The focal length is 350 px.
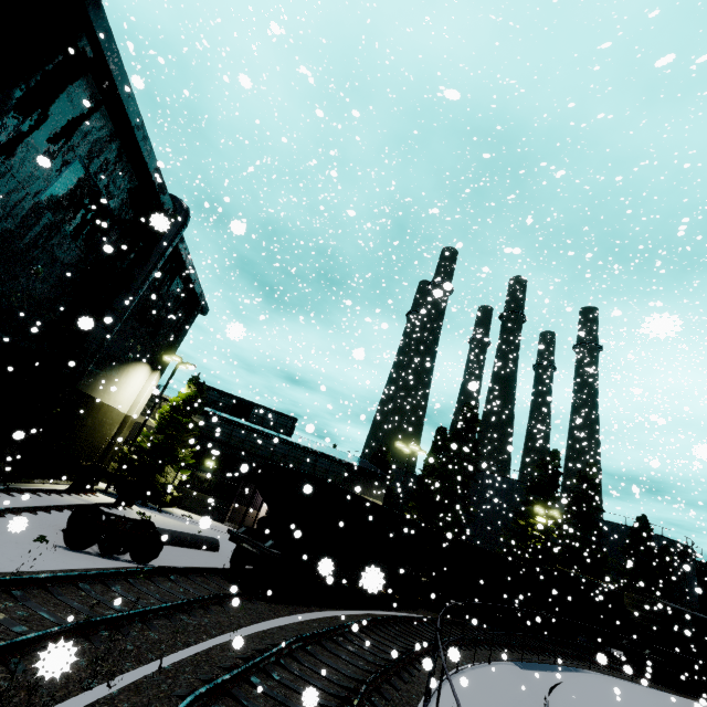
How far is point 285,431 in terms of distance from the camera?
114 ft

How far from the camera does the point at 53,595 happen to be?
7453mm

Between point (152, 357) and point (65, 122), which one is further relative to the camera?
point (152, 357)

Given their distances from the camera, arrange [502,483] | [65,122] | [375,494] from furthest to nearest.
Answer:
[502,483] → [375,494] → [65,122]

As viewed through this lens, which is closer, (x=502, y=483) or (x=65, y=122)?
(x=65, y=122)

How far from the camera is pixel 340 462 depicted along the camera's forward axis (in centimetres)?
3161

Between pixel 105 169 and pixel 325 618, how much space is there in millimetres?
20816

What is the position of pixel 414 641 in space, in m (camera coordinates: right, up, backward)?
(2.37, -11.12, -13.66)

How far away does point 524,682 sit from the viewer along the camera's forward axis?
46.6 feet

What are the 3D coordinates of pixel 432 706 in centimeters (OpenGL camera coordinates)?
(198, -887, -888)

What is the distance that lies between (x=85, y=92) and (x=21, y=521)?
1744 cm

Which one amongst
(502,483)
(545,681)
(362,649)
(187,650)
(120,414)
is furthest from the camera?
(502,483)

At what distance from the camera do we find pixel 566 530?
37.8m

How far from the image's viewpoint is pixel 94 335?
16.9 meters

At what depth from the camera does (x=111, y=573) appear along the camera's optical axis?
9195 millimetres

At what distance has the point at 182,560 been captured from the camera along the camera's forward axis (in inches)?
550

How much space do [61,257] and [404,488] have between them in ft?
184

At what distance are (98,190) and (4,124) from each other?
5.28 metres

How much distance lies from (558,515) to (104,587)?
37.6 m

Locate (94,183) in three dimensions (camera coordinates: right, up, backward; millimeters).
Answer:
(-11485, 7518, -15672)

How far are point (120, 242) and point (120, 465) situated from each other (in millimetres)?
14651

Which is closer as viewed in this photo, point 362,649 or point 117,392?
point 362,649

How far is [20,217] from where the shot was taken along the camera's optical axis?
12.9 metres
